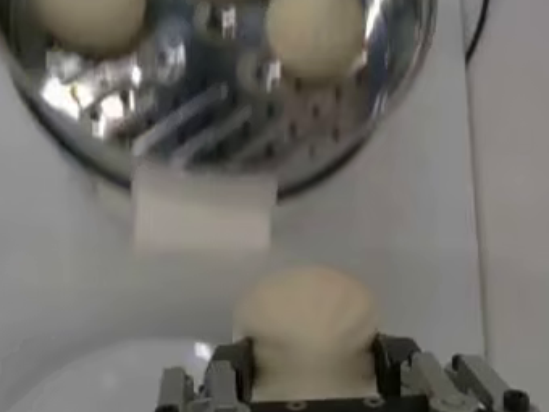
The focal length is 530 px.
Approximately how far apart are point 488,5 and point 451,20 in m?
0.058

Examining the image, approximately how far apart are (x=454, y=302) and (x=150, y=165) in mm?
380

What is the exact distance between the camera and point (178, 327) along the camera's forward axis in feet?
1.613

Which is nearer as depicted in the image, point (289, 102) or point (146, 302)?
point (289, 102)

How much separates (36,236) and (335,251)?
0.286 meters

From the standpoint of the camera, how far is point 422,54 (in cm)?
34.9

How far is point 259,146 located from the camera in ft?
1.276

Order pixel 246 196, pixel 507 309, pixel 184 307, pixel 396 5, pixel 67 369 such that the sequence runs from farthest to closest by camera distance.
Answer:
pixel 507 309, pixel 184 307, pixel 67 369, pixel 396 5, pixel 246 196

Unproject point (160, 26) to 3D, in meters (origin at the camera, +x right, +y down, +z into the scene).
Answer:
(-0.084, -0.133, 0.402)

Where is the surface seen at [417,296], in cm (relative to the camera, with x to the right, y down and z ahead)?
(15.0, 9.5, 55.0)

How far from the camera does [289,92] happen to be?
1.331 ft

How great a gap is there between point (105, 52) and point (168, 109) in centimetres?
6.0

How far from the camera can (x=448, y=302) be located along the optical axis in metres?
0.554

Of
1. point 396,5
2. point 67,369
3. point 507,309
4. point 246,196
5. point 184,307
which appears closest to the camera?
point 246,196

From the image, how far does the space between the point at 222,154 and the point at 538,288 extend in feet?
1.317

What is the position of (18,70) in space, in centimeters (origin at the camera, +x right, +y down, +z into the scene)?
(-13.9, -7.3, 29.5)

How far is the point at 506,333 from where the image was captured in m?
0.552

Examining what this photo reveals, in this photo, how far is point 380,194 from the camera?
1.885 ft

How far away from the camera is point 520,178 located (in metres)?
0.608

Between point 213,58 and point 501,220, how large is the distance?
0.371 metres

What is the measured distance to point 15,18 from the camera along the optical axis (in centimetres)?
36.2

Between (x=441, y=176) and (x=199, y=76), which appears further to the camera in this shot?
(x=441, y=176)

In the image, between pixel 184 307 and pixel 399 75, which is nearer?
pixel 399 75
